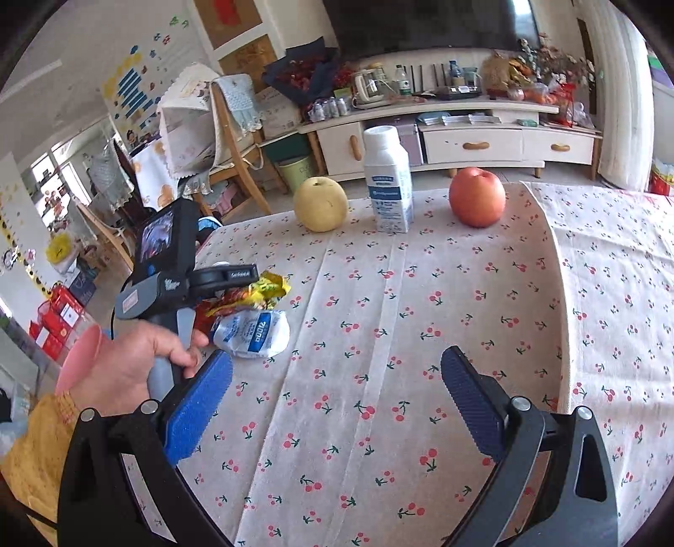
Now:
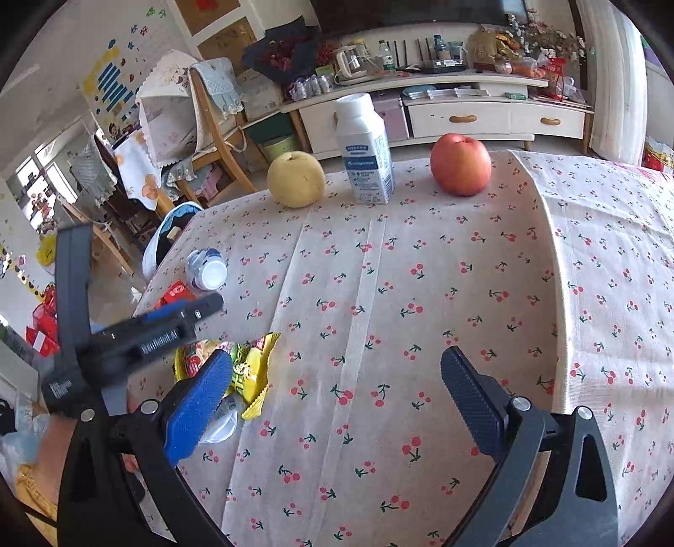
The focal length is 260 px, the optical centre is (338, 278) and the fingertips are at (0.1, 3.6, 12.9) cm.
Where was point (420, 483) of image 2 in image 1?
[435, 491]
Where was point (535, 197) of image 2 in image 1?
[545, 228]
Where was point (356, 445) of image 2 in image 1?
[377, 456]
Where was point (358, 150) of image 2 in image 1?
[384, 180]
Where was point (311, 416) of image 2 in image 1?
[334, 429]
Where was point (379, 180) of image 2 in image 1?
[401, 210]
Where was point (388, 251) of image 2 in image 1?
[409, 278]
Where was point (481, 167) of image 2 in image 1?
[496, 200]
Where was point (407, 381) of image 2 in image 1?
[425, 398]
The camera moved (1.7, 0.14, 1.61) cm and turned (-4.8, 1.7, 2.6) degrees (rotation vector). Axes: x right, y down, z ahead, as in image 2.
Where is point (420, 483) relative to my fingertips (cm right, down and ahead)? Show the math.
Match in image 1: (435, 491)
Lens distortion: too large to triangulate
Depth ≈ 12.1 cm
Right of the camera ≈ 5.2 cm
Down from the camera ≈ 13.1 cm
From the fingertips = (right, down, depth) - fingertips = (5.2, 13.1, 12.1) - (0.1, 3.6, 12.9) = (5.1, 9.5, -0.8) cm
Between the fingers? no
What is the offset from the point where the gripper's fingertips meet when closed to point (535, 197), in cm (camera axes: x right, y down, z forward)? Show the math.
Match in image 1: (545, 228)
Lens distortion: too large to triangulate
Depth ≈ 21.6 cm
Right of the camera ≈ 21.8 cm
Down from the camera ≈ -9.0 cm
From the fingertips = (right, down, depth) - fingertips = (21.8, -9.0, 21.6) - (0.1, 3.6, 12.9) = (21.7, -12.6, 8.7) cm
Between the fingers? no
